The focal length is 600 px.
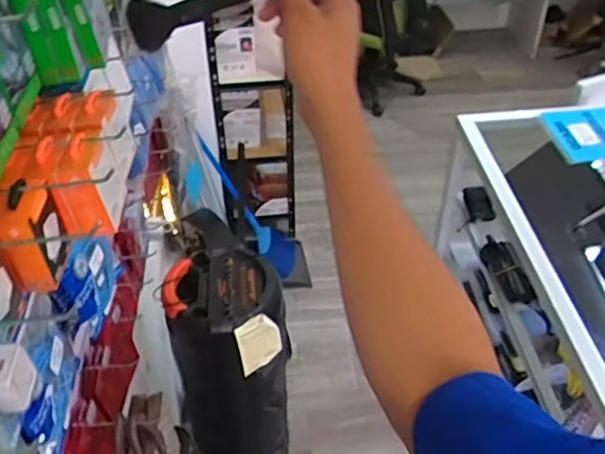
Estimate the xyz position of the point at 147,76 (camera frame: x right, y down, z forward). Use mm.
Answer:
(-360, -349, 1374)

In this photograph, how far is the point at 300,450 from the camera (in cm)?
197.6

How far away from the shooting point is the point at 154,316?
170.9cm

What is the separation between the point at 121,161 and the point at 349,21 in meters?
0.40

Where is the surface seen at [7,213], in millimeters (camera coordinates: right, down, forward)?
(-298, -13, 598)

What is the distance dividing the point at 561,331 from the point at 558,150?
60.2cm

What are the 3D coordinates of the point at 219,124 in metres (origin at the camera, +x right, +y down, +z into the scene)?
(-0.306, -0.377, 2.209)

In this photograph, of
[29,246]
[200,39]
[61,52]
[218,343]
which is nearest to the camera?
[29,246]

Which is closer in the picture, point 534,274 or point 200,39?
point 534,274

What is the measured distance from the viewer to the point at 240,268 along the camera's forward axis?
142.7 cm

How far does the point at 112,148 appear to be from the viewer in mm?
743

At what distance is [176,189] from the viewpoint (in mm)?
1728

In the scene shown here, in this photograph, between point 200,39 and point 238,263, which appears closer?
point 238,263

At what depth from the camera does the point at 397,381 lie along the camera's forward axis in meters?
0.45

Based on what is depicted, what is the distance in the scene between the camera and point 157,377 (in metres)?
1.66

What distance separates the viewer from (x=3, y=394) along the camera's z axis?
51.2 cm

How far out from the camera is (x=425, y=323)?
1.480 feet

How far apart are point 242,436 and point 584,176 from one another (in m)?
1.10

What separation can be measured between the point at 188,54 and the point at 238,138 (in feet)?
1.50

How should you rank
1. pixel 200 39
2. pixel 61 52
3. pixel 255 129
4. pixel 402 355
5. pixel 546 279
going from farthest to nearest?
pixel 255 129, pixel 200 39, pixel 546 279, pixel 61 52, pixel 402 355

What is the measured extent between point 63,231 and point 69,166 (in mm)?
76

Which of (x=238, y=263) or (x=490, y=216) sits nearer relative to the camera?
(x=238, y=263)

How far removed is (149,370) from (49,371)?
84.0cm
